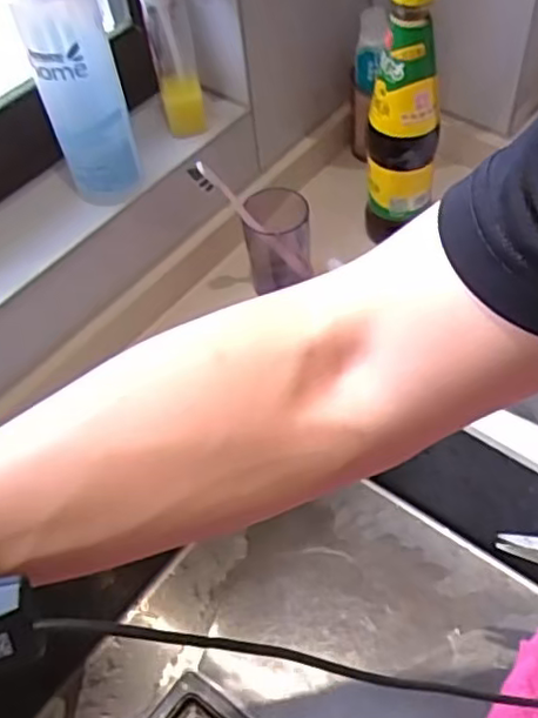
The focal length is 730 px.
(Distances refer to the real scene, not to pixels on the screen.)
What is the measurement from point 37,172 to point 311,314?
51.1cm

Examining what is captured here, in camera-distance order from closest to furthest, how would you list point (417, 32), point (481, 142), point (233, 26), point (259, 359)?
point (259, 359)
point (417, 32)
point (233, 26)
point (481, 142)

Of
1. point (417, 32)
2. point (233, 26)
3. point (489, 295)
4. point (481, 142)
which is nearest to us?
point (489, 295)

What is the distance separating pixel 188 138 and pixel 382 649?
0.565 m

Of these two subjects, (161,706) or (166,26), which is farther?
(161,706)

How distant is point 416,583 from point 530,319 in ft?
2.118

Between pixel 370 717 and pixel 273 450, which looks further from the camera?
pixel 370 717

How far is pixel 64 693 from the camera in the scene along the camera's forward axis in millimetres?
774

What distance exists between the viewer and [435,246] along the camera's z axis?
0.790ft

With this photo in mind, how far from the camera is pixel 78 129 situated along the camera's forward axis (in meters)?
0.624

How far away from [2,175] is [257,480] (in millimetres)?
507

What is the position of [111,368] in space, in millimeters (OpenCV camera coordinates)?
(-64, 4, 305)

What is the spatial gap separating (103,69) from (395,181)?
11.45 inches

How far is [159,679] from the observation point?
0.781m

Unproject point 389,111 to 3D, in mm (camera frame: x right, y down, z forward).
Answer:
(111, -227, 673)

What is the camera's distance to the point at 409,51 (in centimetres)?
62.8

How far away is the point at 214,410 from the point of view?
27.8 cm

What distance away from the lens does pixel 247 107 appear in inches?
30.01

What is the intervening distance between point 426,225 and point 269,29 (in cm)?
81.5

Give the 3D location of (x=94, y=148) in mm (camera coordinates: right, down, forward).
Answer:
(-146, -177, 639)

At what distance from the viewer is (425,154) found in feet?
2.306

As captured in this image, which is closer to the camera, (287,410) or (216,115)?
(287,410)

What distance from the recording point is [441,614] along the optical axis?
78.2 centimetres
